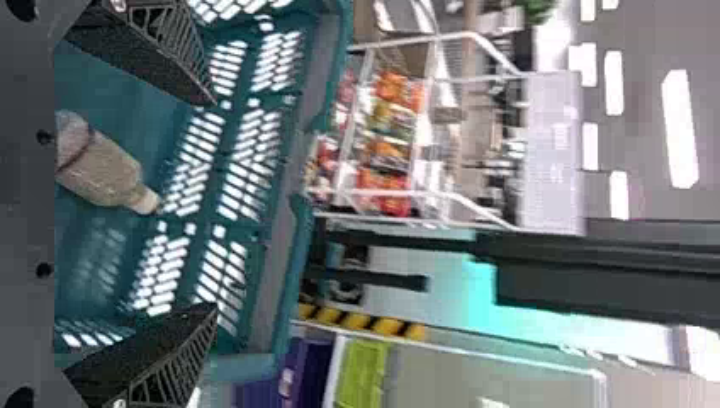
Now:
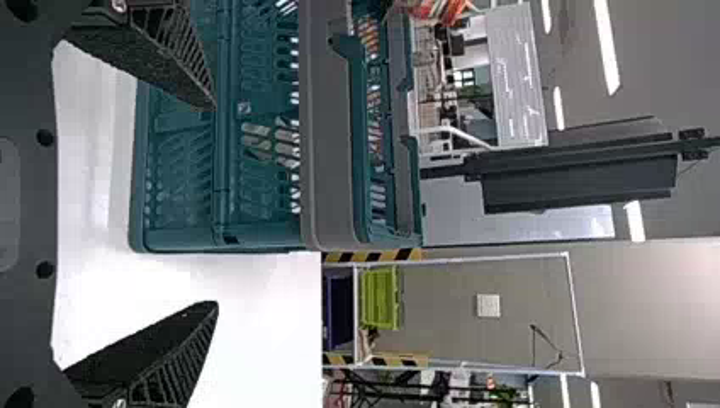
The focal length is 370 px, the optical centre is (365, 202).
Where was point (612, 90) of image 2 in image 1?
[682, 184]
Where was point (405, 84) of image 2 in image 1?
[317, 122]
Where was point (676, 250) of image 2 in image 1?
out of view
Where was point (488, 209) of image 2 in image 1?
[499, 300]
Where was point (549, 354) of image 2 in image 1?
out of view
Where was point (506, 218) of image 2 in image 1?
[530, 311]
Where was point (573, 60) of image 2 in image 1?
[639, 145]
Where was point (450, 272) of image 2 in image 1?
[454, 364]
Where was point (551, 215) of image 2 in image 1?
[586, 318]
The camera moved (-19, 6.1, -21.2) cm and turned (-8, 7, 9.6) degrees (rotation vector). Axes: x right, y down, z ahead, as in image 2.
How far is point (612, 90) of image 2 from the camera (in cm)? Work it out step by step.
Same point in image 1: (682, 184)
Lens distortion: small
With the camera's turn undone = (682, 184) rotated by (8, -7, -9.6) degrees = (607, 90)
Shift in x = 607 - 612 = -5 px, too small to triangulate
Estimated depth ≈ 393.2 cm
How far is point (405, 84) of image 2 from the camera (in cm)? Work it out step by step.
Same point in image 1: (317, 122)
Lens distortion: small
With the camera's turn undone = (317, 122) rotated by (8, -7, -9.6) degrees = (249, 77)
Shift in x = 249 - 405 = -156 px
Pixels from centre = 249 - 365 = -116 px
Depth = (focal length * move right - pixels from centre * move ahead) / shift = (370 * (-19) - (-116) * (-21.2)) / (-156) = (-7030 - 2459.2) / (-156) = -9489.2 / (-156) = 60.8 cm
